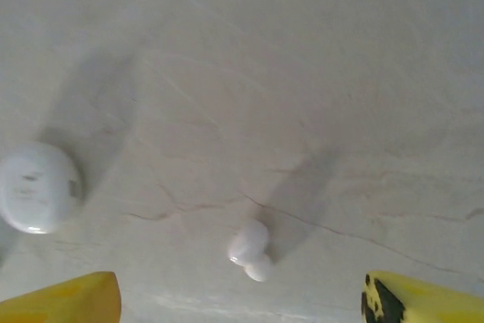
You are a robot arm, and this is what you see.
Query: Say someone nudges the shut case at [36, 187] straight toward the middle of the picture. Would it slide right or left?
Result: right
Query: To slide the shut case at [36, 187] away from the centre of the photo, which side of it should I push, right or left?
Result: right
